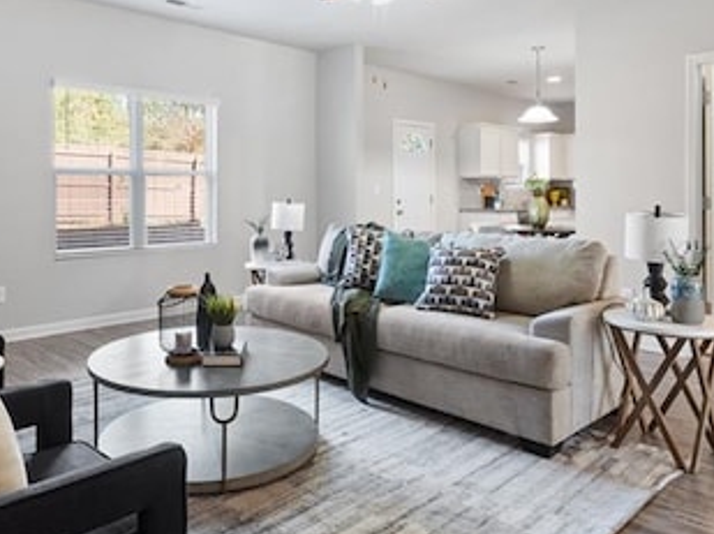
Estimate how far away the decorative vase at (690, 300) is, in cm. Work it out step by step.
Endpoints: (688, 276), (688, 325)
True size: about 21.3 cm
Apparent size = 325 - 276 = 49 px
Focal length: about 620 px
Distance = focal length * true size / apparent size = 620 * 21.3 / 49 = 269.5 cm
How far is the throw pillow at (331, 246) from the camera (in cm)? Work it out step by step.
Endpoints: (338, 223), (325, 276)
True size: about 38.4 cm
Apparent size = sqrt((338 - 325)^2 + (276 - 223)^2) = 55 px
Distance = focal length * true size / apparent size = 620 * 38.4 / 55 = 432.9 cm
